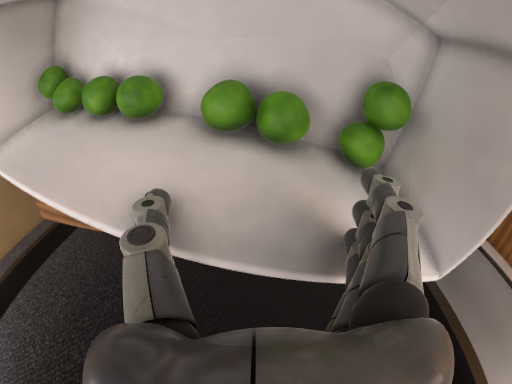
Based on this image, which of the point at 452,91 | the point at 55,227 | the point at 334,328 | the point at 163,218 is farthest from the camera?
the point at 55,227

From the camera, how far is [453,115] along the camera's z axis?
174mm

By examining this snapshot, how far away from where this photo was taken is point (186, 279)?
33.65 inches

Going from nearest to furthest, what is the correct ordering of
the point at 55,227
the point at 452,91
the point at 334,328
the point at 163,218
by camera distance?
the point at 334,328
the point at 163,218
the point at 452,91
the point at 55,227

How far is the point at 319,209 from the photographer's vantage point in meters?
0.21

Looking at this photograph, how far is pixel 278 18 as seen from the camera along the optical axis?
0.22 m

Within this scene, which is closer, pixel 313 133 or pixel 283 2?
pixel 283 2

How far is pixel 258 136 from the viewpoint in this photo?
321mm

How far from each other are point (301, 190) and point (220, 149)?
0.12 metres

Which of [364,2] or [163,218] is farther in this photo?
[364,2]

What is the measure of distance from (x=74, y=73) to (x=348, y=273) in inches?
24.26

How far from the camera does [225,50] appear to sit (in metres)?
0.26

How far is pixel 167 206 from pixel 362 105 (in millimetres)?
319

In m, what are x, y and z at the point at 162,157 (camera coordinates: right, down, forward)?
(-0.117, -0.043, 0.224)

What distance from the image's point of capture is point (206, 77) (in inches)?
11.42

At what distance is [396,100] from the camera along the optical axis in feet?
0.71

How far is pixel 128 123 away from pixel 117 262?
39.08 inches

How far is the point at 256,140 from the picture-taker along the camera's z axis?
30.7 cm

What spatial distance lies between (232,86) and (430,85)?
1.161ft

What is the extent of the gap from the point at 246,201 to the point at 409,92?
0.36 m

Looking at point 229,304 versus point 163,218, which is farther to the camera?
point 229,304

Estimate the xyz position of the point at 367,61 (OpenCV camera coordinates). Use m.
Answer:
(0.187, -0.219, 0.241)

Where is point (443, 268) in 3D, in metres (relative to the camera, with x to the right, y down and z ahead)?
(0.254, 0.104, 0.165)
